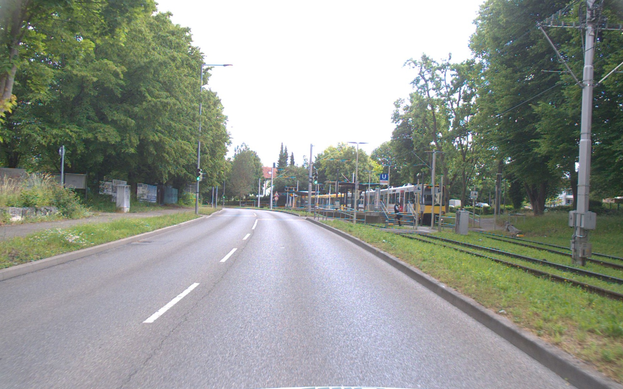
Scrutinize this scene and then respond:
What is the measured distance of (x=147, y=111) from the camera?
28.1 meters

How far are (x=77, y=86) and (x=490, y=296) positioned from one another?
25.5 metres

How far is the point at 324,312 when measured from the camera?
22.8 feet

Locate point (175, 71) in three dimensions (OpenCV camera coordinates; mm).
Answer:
(-8011, -6917, 31263)

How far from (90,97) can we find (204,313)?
1008 inches

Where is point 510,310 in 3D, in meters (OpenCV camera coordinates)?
(2.40, 1.33, 6.36)

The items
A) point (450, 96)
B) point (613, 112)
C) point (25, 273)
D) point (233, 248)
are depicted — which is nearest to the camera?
point (25, 273)

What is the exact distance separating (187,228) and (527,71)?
24.7m

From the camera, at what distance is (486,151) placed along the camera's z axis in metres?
42.1

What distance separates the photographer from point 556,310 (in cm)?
617

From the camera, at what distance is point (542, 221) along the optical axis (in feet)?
114

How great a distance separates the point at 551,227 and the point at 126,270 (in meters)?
29.6

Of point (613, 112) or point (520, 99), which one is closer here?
point (613, 112)

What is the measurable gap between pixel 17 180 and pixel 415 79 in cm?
4608

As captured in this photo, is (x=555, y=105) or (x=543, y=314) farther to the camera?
(x=555, y=105)

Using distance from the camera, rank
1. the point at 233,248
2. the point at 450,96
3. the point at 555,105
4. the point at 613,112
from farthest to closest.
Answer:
1. the point at 450,96
2. the point at 555,105
3. the point at 613,112
4. the point at 233,248

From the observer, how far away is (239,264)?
1176cm

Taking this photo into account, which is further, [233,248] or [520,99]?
[520,99]

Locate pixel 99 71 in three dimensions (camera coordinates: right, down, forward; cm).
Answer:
(-1110, -616, 2771)

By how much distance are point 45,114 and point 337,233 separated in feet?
58.4

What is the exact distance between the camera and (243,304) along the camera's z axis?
7.34 meters

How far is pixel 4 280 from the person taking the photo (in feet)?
29.5

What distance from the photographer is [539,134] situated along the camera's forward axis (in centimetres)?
3370
